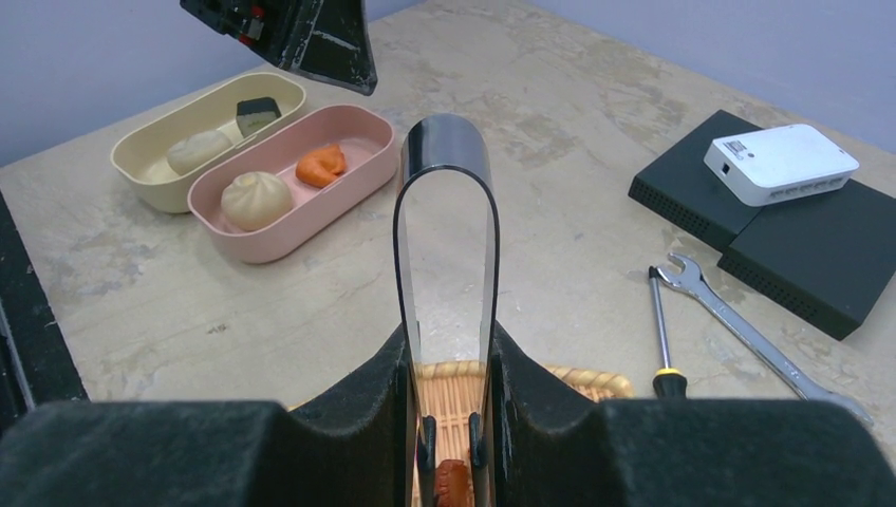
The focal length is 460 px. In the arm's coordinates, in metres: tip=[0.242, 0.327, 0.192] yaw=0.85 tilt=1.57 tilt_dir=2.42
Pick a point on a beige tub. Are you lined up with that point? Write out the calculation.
Beige tub: pixel (160, 185)
Where the gripper would land if lowered vertically: (450, 340)
Gap right in the picture ≈ -0.259 m
Gap up in the picture ≈ 0.239 m
Picture right, in the arm's axes = (cos(yaw), sin(yaw)) = (cos(0.85), sin(0.85)) = (0.660, 0.751)
Picture up, in the arm's axes = (-sin(yaw), cos(yaw)) = (-0.751, 0.660)
Move = gap right × picture right + gap up × picture up = -0.259 × (0.660, 0.751) + 0.239 × (-0.751, 0.660) = (-0.350, -0.037) m
Target = tip + move = (0.242, 0.327) + (-0.350, -0.037) = (-0.108, 0.290) m
Length of the move = √((-0.350)² + (-0.037)²) = 0.352 m
Lined up (within 0.02 m)? 0.352 ≥ 0.02, so no
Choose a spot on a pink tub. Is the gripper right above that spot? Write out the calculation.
Pink tub: pixel (343, 124)
Where the gripper would land if lowered vertically: (450, 340)
Gap right in the picture ≈ -0.117 m
Gap up in the picture ≈ 0.345 m
Picture right, in the arm's axes = (cos(yaw), sin(yaw)) = (cos(0.85), sin(0.85)) = (0.660, 0.751)
Picture up, in the arm's axes = (-sin(yaw), cos(yaw)) = (-0.751, 0.660)
Move = gap right × picture right + gap up × picture up = -0.117 × (0.660, 0.751) + 0.345 × (-0.751, 0.660) = (-0.336, 0.140) m
Target = tip + move = (0.242, 0.327) + (-0.336, 0.140) = (-0.094, 0.467) m
Length of the move = √((-0.336)² + 0.140²) = 0.364 m
Lined up (within 0.02 m)? 0.364 ≥ 0.02, so no
